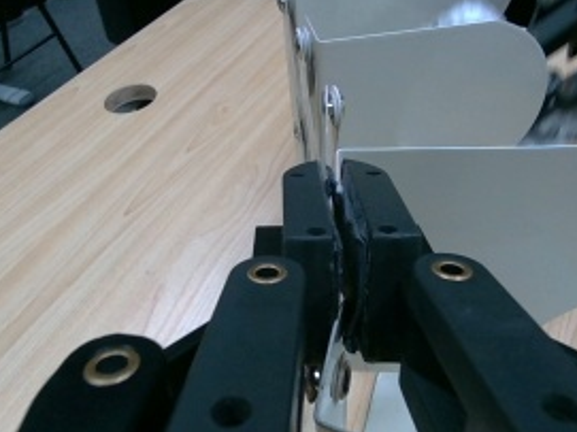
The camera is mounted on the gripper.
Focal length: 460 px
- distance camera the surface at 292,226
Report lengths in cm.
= 9
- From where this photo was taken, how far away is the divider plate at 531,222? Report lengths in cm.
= 12
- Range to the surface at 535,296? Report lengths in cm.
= 14
